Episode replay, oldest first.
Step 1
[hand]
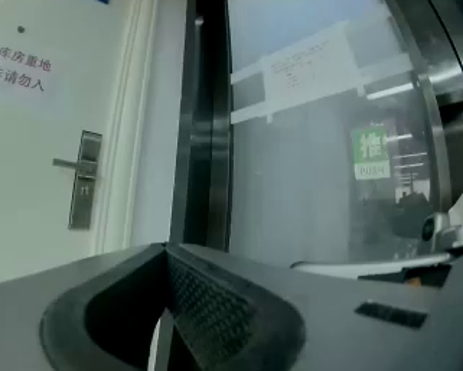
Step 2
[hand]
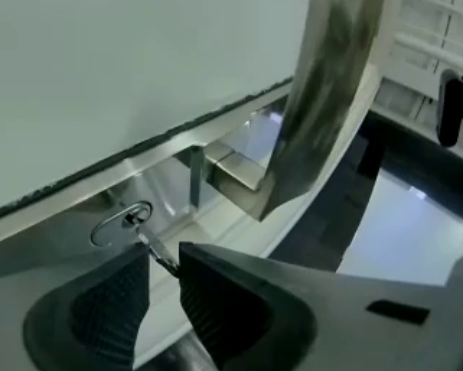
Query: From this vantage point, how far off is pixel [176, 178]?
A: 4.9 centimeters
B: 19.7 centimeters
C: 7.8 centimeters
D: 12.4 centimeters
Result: D
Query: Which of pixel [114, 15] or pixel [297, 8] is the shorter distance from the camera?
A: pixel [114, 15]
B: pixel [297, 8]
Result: A
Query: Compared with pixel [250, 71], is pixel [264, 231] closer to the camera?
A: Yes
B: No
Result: B
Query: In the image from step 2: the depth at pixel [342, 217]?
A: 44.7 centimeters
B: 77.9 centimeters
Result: B
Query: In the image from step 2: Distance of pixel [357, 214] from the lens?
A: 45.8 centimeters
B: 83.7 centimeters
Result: B
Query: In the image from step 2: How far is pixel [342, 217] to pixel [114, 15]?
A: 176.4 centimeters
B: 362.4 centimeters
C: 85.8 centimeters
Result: C
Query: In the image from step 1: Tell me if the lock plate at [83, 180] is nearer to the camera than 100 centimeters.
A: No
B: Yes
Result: B
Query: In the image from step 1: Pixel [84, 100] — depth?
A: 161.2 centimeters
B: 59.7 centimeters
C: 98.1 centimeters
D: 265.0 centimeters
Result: B
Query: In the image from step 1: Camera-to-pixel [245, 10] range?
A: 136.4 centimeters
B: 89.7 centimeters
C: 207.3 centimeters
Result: B
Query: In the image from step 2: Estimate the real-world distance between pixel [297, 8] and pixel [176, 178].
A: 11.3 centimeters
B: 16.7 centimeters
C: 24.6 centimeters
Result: B
